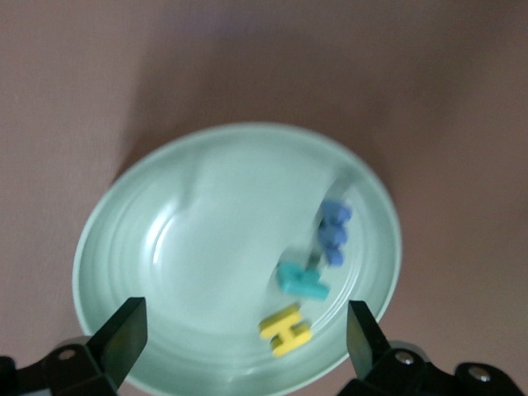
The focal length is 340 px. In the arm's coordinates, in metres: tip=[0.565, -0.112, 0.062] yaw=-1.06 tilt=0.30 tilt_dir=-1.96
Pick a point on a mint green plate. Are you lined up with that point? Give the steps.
Mint green plate: pixel (191, 233)
Going straight down, the gripper lands at: (234, 252)
Gap right in the image ~ -0.027 m
Gap up in the image ~ 0.017 m
Image right, in the arm's axes = (cos(yaw), sin(yaw)) = (cos(-1.06), sin(-1.06)) = (0.489, -0.872)
Image up, in the arm's axes = (-sin(yaw), cos(yaw)) = (0.872, 0.489)
Move = gap right * image right + gap up * image up = -0.027 * (0.489, -0.872) + 0.017 * (0.872, 0.489) = (0.002, 0.032) m
Target = tip + move = (0.565, -0.112) + (0.002, 0.032) = (0.567, -0.080) m
Distance to move = sqrt(0.002**2 + 0.032**2) = 0.032 m
Lined up (within 0.02 m)? 0.032 >= 0.02, so no
